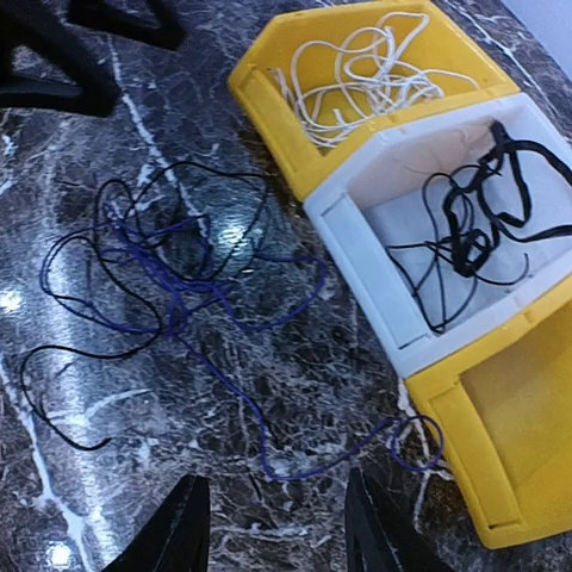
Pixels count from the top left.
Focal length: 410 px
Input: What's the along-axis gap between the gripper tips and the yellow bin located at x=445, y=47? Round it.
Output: 0.26 metres
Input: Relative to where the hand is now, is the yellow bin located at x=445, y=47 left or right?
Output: right
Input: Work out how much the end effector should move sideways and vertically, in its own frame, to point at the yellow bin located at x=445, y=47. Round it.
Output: 0.13 metres right; 0.14 metres up
